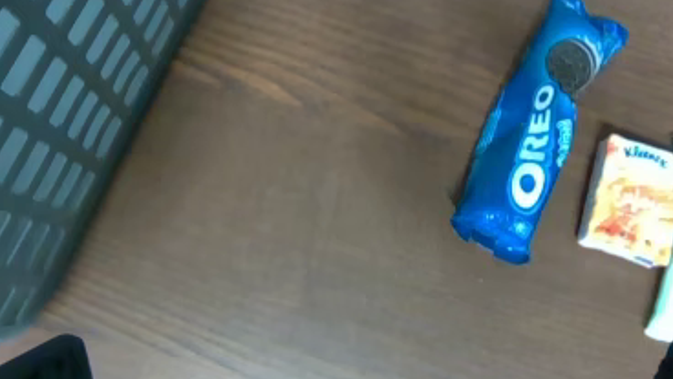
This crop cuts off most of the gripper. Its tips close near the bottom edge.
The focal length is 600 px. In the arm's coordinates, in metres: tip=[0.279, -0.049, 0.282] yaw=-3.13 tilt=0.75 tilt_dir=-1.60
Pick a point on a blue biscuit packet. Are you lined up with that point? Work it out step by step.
Blue biscuit packet: at (522, 149)
Going straight down, the gripper lands at: (351, 344)
Gap right in the picture ~ 0.106 m
Gap up in the picture ~ 0.120 m
Picture right, in the arm's axes = (cos(yaw), sin(yaw)) = (cos(-3.13), sin(-3.13)) = (-1.000, -0.012)
Picture up, in the arm's axes = (-sin(yaw), cos(yaw)) = (0.012, -1.000)
Move = gap right * picture right + gap up * picture up = 0.106 * (-1.000, -0.012) + 0.120 * (0.012, -1.000) = (-0.105, -0.121) m
Goal = tip + move = (0.279, -0.049) + (-0.105, -0.121) = (0.174, -0.170) m
Length of the move = sqrt((-0.105)**2 + (-0.121)**2) = 0.160 m
Lined up (within 0.02 m)? 0.160 >= 0.02, so no
